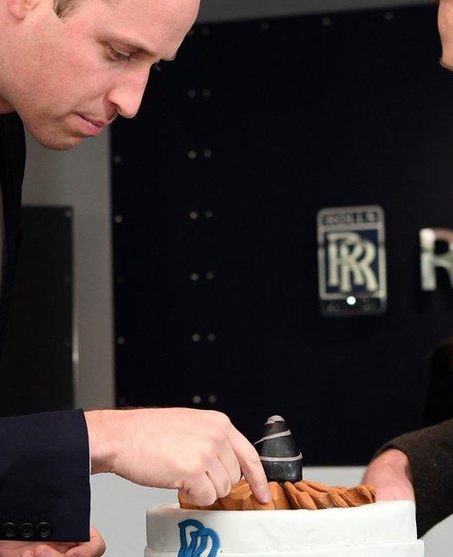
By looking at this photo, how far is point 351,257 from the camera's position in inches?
264

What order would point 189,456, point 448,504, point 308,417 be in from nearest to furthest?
point 189,456 < point 448,504 < point 308,417

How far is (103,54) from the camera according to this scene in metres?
1.66

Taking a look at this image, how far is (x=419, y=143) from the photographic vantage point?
667cm

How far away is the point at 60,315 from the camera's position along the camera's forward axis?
23.5ft

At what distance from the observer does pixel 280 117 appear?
694 centimetres

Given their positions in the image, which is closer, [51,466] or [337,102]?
[51,466]

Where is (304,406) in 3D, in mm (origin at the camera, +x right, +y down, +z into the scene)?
(367, 598, 6810)

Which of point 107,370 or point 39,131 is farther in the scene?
point 107,370

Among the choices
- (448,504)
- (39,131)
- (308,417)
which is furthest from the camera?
(308,417)

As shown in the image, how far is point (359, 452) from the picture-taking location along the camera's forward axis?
6.69 m

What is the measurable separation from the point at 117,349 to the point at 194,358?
0.45 metres

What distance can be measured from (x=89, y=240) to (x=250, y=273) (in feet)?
2.96

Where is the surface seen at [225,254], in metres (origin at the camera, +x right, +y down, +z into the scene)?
(0.00, -0.12, 7.00)

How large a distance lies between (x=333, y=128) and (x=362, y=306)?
847mm

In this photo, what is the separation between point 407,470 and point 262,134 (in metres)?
4.99

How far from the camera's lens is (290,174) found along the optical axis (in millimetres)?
6900

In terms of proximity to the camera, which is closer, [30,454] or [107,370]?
[30,454]

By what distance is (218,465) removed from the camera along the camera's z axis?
1.36 meters

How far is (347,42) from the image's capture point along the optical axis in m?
6.85

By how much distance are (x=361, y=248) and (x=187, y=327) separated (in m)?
0.96

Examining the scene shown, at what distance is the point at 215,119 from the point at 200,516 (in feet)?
18.8

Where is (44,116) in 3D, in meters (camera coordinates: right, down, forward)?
(-0.21, -0.19, 1.70)
